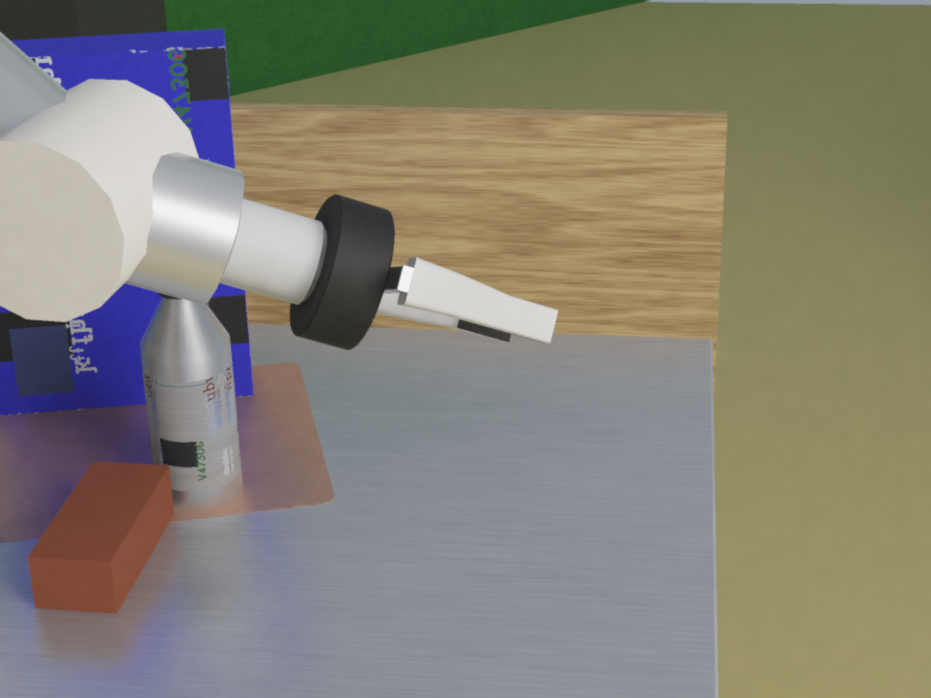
How far is the block located at (x=102, y=537) from me, looking through this camera?
(A) 1.1 metres
(B) 1.7 metres
(C) 0.7 metres
(D) 2.6 metres
Answer:
A
How far is the spot at (x=728, y=321) from me, looking through this camera?
(A) 3.3 metres
(B) 4.7 metres
Answer:
A
How far is the bottle located at (x=192, y=403) from me, looking through this camera?
(A) 1.8 metres
(B) 1.2 metres
Answer:
B
How far is the spot at (x=197, y=92) from me, looking through this camera?
(A) 0.6 metres
(B) 1.8 metres
(C) 0.9 metres
(D) 1.3 metres
Answer:
D
How far is the spot at (x=197, y=4) from me, looking through this camera?
(A) 2.3 metres
(B) 3.2 metres
(C) 4.6 metres
(D) 6.5 metres
Answer:
C
